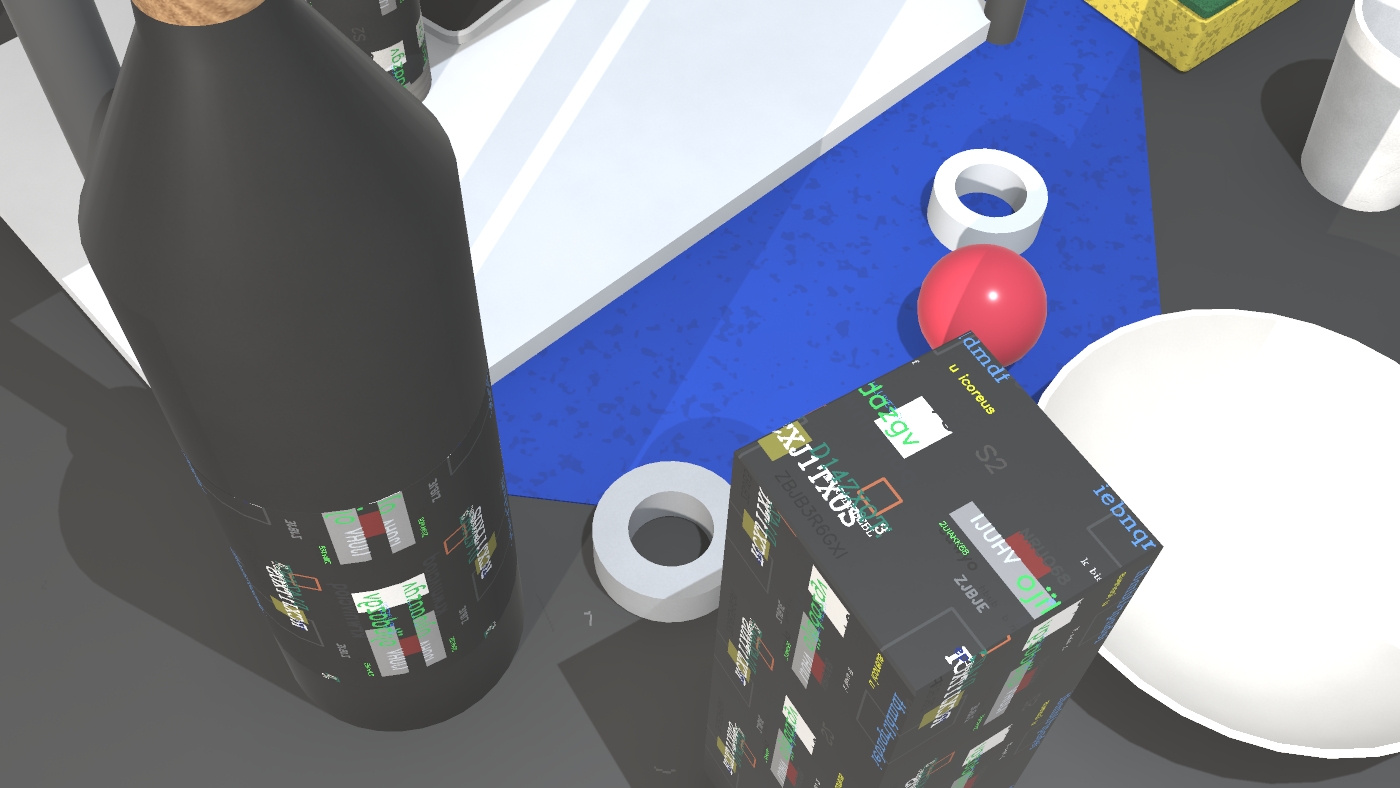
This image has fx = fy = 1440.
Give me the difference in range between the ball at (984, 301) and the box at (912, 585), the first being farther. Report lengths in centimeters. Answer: 25.1
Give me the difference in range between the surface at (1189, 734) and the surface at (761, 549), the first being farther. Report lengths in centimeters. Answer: 17.2
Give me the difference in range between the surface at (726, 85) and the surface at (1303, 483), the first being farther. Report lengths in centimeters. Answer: 10.6
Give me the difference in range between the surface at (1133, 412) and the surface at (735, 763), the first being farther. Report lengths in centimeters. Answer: 11.6
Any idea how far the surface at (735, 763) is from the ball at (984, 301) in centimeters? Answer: 21.2
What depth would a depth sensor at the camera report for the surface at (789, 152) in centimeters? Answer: 65.4
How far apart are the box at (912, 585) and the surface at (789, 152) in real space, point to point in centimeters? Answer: 37.4
